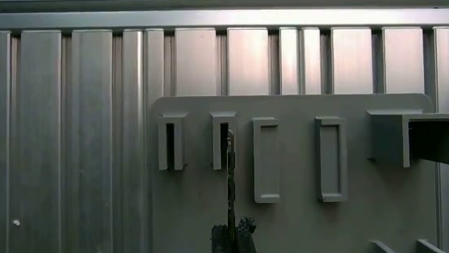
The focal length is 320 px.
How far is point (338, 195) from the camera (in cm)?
22.1
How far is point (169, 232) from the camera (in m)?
0.233
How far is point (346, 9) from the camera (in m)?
0.243
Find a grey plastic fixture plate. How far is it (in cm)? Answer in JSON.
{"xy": [321, 199], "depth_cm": 22.4}
